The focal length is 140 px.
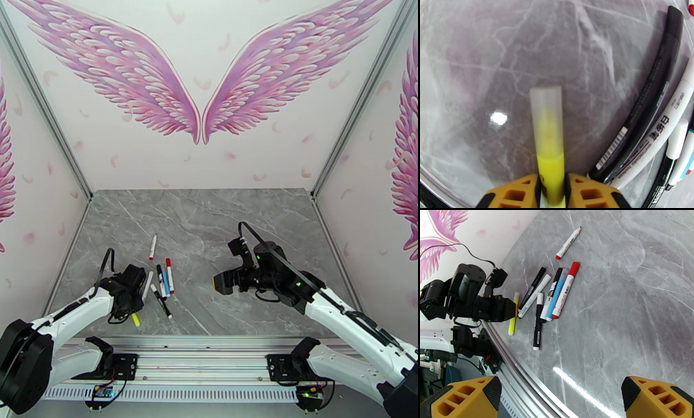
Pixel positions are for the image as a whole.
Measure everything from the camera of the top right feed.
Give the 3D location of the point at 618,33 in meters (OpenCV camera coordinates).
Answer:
(0.037, -0.043, 0.068)

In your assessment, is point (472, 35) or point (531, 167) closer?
point (472, 35)

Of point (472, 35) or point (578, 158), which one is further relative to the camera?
point (578, 158)

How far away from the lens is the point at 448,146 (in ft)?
0.276

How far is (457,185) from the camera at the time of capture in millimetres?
95

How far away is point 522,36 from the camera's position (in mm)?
68

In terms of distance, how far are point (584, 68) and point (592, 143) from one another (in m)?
0.045

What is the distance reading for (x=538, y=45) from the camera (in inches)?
2.74

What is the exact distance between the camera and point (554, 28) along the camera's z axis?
0.067 metres

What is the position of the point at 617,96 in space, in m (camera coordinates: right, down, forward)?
(0.037, -0.007, 0.077)

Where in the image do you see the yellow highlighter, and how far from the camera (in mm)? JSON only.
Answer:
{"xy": [548, 143], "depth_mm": 73}

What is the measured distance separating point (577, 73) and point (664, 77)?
54 mm

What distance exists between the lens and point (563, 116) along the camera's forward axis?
0.079m

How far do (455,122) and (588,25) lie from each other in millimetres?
103

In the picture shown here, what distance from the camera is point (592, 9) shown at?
0.064 meters

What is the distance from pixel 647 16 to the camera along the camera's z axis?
64 mm

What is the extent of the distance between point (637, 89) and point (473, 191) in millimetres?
152
